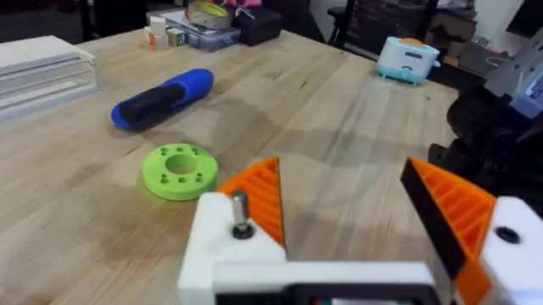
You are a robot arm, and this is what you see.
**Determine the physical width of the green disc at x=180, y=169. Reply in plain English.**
Close to 9 centimetres.

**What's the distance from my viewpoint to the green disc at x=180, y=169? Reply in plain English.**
Estimated at 39 centimetres.

